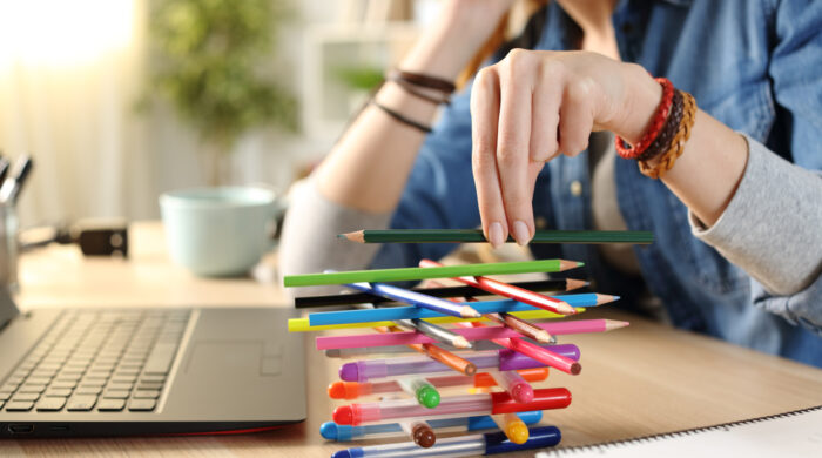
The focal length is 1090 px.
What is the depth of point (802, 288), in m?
0.768
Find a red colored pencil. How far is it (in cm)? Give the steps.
Pixel: (512, 291)
Endpoints: (419, 262), (575, 312)
Size in the image = sqrt((575 - 419)^2 + (312 - 262)^2) = 164 px
Real size ≈ 9.1 cm
Distance = focal length * real size / size in the image = 1090 * 9.1 / 164 = 60.5 cm
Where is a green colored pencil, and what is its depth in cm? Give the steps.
Pixel: (480, 238)
Endpoints: (337, 236), (652, 236)
Size in the image = 652 - 337 = 315 px
Real size ≈ 17.9 cm
Distance = focal length * real size / size in the image = 1090 * 17.9 / 315 = 61.9 cm
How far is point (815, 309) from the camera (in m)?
0.766
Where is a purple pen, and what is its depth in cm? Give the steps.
Pixel: (433, 365)
Endpoints: (339, 372), (577, 354)
Size in the image = sqrt((577 - 339)^2 + (372 - 354)^2) = 239 px
Real size ≈ 13.7 cm
Distance = focal length * real size / size in the image = 1090 * 13.7 / 239 = 62.5 cm
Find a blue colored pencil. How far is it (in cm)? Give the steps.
Pixel: (429, 312)
Endpoints: (309, 320), (614, 298)
Size in the image = sqrt((614 - 309)^2 + (320 - 298)^2) = 306 px
Real size ≈ 17.0 cm
Distance = focal length * real size / size in the image = 1090 * 17.0 / 306 = 60.6 cm
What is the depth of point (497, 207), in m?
0.651
